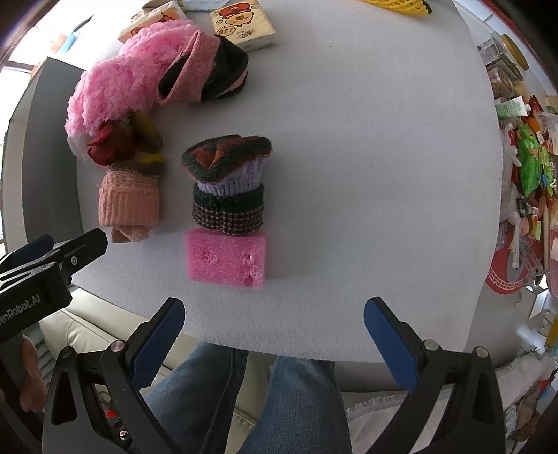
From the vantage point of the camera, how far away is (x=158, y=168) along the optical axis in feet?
0.57

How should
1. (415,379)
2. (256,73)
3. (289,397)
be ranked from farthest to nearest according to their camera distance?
(289,397)
(256,73)
(415,379)

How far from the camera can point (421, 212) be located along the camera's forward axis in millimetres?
170

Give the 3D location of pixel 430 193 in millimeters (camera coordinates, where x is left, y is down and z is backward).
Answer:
(-155, -46, -165)

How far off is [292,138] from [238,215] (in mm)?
84

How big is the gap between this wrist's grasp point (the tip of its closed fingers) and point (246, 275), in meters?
0.04

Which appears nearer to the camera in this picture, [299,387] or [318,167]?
[318,167]

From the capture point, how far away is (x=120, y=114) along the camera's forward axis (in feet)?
0.41

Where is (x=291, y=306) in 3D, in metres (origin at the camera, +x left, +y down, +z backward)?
(-0.017, 0.063, -0.199)

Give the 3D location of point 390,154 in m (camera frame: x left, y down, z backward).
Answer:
(-0.107, -0.079, -0.163)

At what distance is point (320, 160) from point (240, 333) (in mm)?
185

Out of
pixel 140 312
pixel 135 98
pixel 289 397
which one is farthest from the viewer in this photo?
pixel 289 397

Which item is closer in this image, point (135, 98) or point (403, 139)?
point (135, 98)

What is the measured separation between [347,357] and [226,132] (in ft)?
0.86

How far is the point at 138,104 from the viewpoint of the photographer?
0.13m

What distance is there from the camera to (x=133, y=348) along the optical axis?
6.3 cm

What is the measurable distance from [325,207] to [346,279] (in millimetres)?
70

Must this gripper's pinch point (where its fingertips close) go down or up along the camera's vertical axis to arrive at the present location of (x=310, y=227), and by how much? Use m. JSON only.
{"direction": "up", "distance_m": 0.048}

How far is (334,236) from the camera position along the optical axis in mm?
183

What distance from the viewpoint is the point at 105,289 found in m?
0.22

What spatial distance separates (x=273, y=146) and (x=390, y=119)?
0.380 ft

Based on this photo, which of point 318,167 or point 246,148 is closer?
point 246,148

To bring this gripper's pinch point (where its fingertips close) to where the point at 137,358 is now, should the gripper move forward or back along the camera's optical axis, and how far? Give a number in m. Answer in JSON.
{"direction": "back", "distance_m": 0.070}

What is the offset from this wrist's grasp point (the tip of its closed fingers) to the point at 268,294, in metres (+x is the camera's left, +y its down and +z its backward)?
(0.006, 0.014, -0.069)

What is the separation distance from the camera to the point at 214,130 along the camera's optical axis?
172 mm

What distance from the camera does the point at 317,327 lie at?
201 mm
